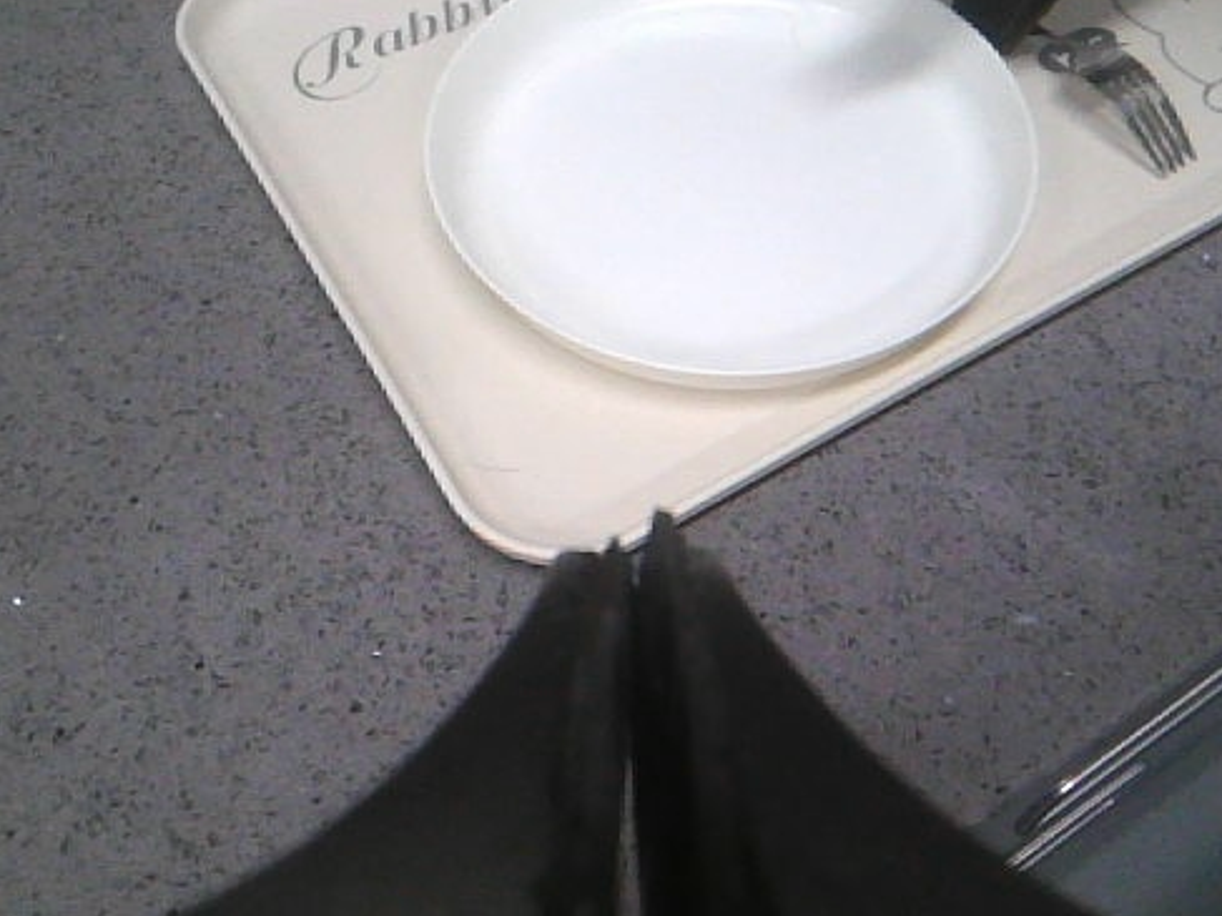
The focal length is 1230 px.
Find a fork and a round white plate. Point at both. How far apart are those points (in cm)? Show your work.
Fork: at (1087, 51), depth ≈ 41.2 cm
Round white plate: at (726, 161), depth ≈ 38.7 cm
Offset in the image plane ≈ 12.8 cm
Depth offset = 41.2 − 38.7 = 2.5 cm
Straight-line distance = √(offset in the image plane² + depth offset²) = √(12.8² + 2.5²) = 13.0 cm
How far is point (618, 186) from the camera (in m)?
0.381
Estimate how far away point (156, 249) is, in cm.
37.5
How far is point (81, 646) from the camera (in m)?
0.301
